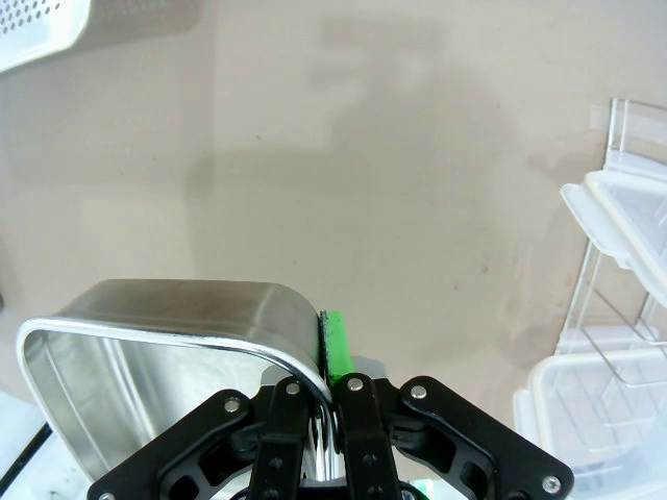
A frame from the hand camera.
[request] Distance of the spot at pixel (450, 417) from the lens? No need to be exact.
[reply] Around 9 centimeters
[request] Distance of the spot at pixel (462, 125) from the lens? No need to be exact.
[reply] Around 24 centimeters
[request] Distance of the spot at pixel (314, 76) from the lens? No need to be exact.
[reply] Around 23 centimeters
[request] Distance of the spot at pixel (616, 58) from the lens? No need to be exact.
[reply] Around 20 centimeters
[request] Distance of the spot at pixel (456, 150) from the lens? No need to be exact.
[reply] Around 24 centimeters
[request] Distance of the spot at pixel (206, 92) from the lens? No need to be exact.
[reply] Around 24 centimeters
